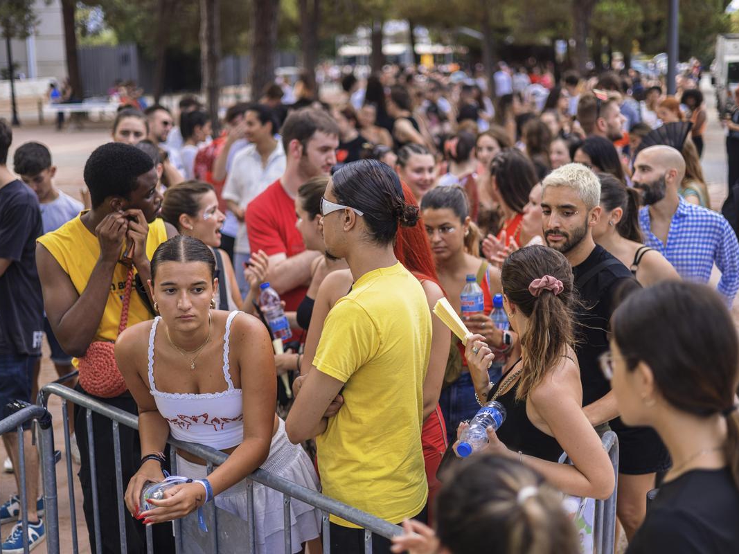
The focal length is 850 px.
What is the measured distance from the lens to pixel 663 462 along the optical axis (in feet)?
13.0

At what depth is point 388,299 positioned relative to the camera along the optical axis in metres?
2.88

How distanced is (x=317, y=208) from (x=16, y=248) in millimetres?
1916

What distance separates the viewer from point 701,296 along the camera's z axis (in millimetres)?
1920

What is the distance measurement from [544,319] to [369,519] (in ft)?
3.06

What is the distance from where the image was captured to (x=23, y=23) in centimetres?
2596

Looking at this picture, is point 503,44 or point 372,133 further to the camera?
point 503,44

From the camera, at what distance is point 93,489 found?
3.76 m

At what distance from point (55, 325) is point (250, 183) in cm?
392

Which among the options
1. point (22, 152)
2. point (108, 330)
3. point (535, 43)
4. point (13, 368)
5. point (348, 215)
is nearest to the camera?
point (348, 215)

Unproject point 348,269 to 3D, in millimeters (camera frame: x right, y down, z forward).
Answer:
(-89, -31, 3655)

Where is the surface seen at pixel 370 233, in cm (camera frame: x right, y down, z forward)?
(0, -15, 300)

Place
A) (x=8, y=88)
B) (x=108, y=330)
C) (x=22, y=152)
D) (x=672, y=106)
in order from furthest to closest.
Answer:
(x=8, y=88)
(x=672, y=106)
(x=22, y=152)
(x=108, y=330)

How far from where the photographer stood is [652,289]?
77.7 inches

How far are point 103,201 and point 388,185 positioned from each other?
1403 mm

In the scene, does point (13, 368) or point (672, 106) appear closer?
point (13, 368)

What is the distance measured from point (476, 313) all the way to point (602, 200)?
0.86 metres

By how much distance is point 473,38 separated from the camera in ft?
201

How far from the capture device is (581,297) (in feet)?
12.4

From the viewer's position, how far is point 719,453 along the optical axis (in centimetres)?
193

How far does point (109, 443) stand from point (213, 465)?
0.73 m

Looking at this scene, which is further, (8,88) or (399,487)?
(8,88)

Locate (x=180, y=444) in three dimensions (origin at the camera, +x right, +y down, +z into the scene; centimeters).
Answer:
(-75, 66, 336)
